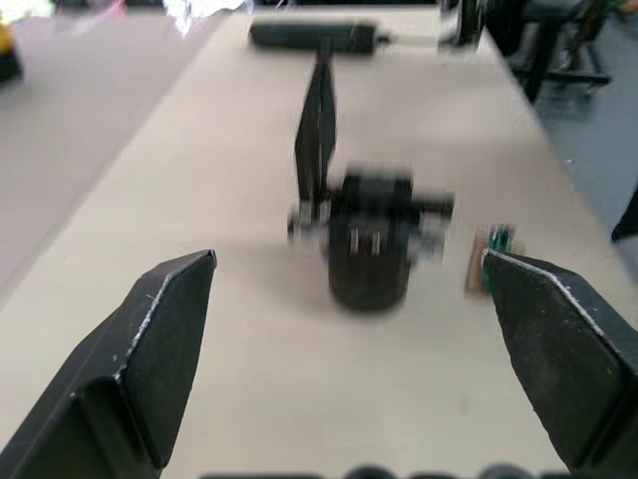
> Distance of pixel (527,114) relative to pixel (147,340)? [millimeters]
420 millimeters.
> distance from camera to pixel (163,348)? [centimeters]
6.9 centimeters.
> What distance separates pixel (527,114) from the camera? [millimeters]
384 millimeters.
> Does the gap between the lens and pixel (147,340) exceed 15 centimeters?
No.
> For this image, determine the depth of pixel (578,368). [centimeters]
6.7 centimeters.
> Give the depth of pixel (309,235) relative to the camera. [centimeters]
19.4 centimeters.
